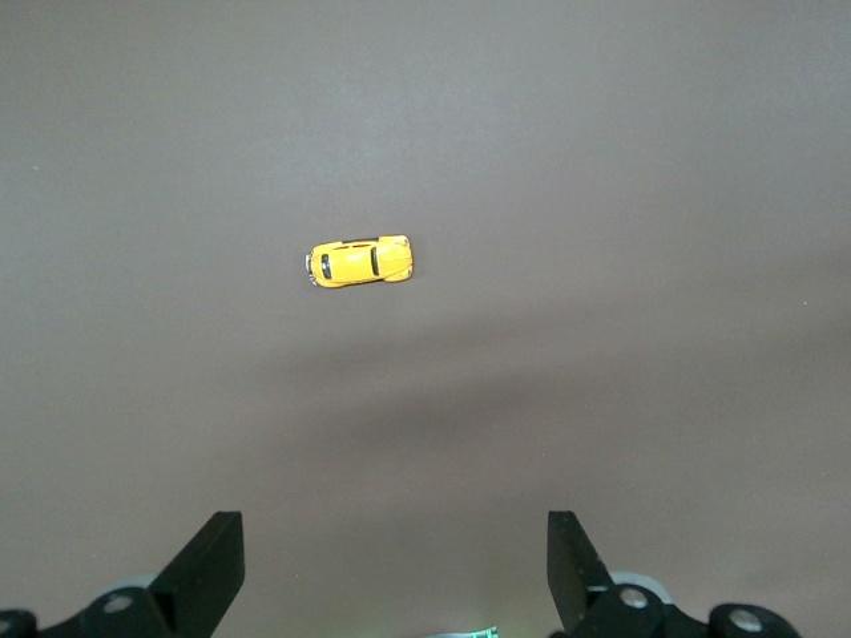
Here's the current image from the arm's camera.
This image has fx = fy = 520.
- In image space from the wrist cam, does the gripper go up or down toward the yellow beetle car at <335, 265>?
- up
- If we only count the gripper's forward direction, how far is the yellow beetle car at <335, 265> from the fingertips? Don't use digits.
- fifteen inches
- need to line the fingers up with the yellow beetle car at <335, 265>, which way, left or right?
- left
